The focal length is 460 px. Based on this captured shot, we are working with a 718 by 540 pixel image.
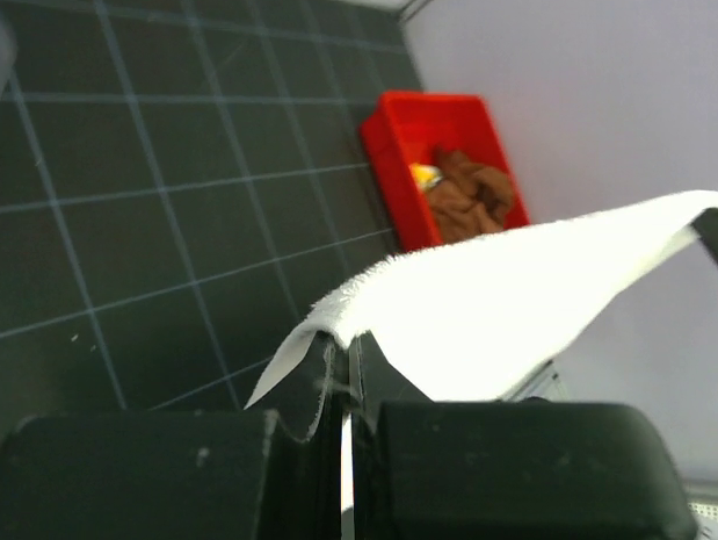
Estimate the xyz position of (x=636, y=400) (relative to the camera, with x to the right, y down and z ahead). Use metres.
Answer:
(0.508, 0.238, 0.827)

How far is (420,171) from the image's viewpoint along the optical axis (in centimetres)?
76.9

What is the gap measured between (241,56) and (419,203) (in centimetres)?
31.5

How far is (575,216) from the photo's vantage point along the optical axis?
814mm

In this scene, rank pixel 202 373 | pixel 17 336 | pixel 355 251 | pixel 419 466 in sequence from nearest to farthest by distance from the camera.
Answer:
pixel 419 466
pixel 17 336
pixel 202 373
pixel 355 251

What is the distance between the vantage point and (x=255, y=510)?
0.03 meters

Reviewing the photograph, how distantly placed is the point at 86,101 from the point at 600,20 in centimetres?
74.0

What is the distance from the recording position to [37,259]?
405 millimetres

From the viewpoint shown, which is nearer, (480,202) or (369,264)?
(369,264)

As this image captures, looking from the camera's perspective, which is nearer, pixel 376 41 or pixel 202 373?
pixel 202 373

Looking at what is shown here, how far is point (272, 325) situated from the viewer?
539 mm

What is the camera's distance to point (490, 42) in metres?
0.84

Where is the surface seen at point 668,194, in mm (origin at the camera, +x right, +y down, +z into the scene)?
(486, -118, 710)

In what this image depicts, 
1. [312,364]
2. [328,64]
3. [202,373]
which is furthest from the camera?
[328,64]

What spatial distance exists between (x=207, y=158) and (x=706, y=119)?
698 millimetres

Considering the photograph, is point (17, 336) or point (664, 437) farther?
point (664, 437)

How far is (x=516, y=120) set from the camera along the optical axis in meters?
0.84

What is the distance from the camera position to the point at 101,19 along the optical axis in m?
0.50

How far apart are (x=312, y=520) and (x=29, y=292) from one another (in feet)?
1.44

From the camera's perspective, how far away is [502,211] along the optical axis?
2.583 feet

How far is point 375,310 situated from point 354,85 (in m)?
0.68

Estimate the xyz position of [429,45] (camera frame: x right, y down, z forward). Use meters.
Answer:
(0.144, -0.455, 0.925)

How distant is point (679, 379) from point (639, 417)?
0.92m
